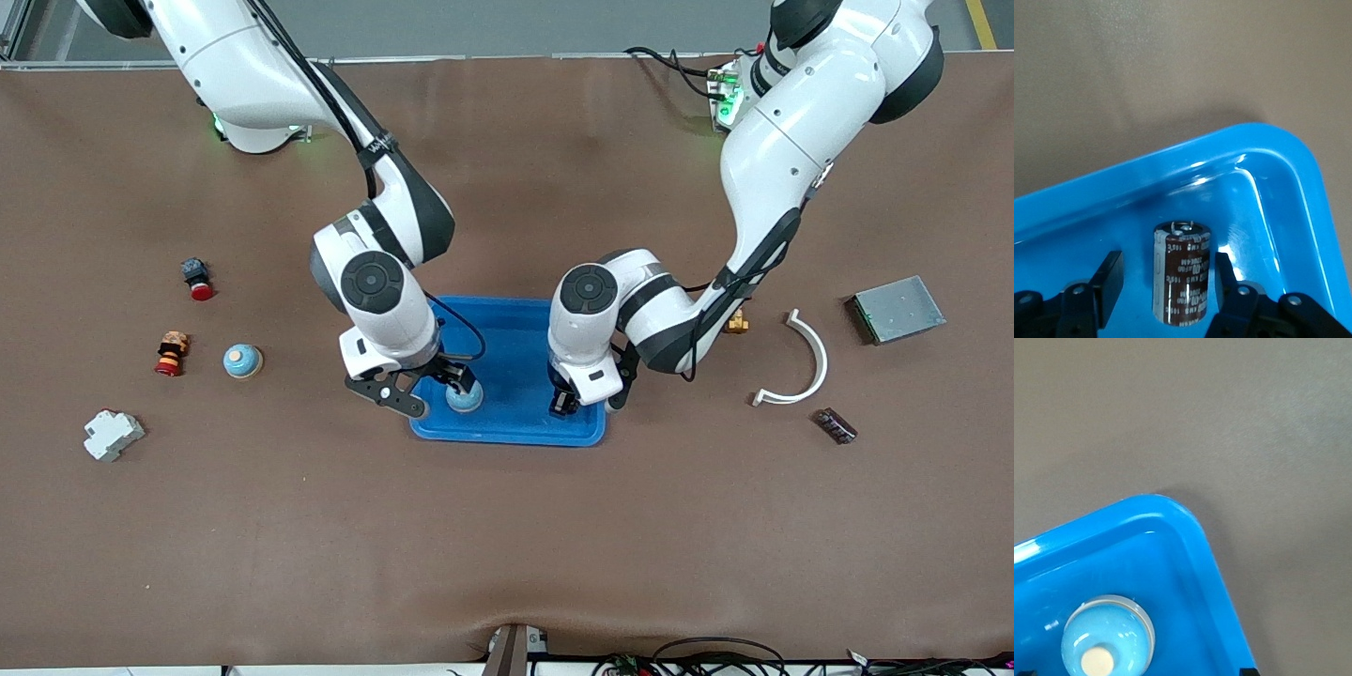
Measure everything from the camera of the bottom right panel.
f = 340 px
Give the horizontal offset in the image from the fingertips to the blue bell at x=1103, y=642.
(A) left 2.4 cm
(B) right 2.4 cm
=> (A)
I need the approach-axis distance from the fingertips to the blue bell at x=1103, y=642.
(A) 7.3 cm
(B) 1.9 cm
(C) 4.7 cm
(D) 3.0 cm
=> (C)
